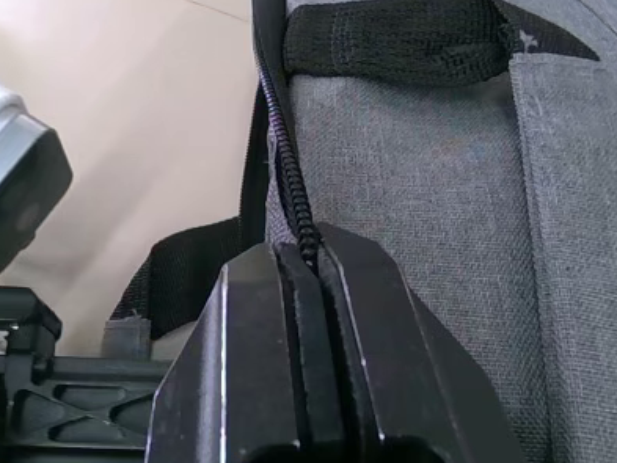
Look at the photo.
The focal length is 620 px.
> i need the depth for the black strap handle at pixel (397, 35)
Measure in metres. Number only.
0.13
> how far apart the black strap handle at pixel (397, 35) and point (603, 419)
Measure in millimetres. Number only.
83
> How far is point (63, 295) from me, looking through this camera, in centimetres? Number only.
22
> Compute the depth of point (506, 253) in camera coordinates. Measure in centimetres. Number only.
11
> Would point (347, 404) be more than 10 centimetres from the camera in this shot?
No.
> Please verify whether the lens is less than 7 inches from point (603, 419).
Yes.
